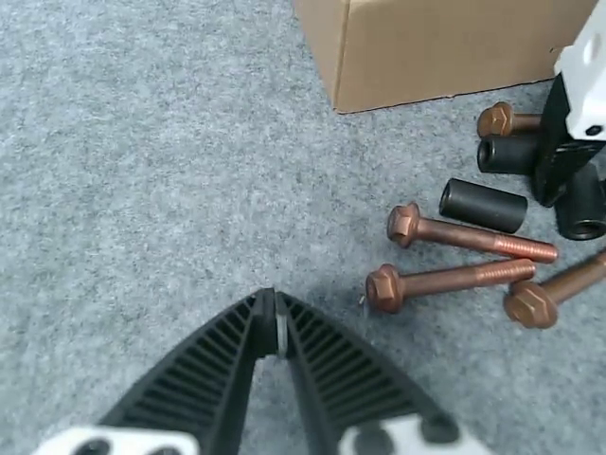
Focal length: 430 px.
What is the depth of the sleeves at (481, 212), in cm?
19.4
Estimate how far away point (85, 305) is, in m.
0.179
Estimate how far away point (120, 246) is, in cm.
19.2
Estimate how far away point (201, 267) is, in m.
0.189
